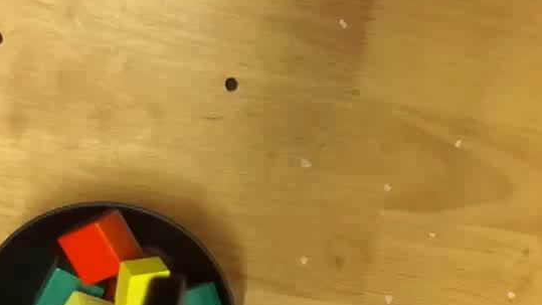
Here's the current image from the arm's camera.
Which side of the red block @ (101,246) would you tap to send it toward the middle of the picture, right or left?
Answer:
left
Scanning sideways across the image, starting from which edge, right or left, would the yellow block @ (128,281) turn up later?
Answer:
right
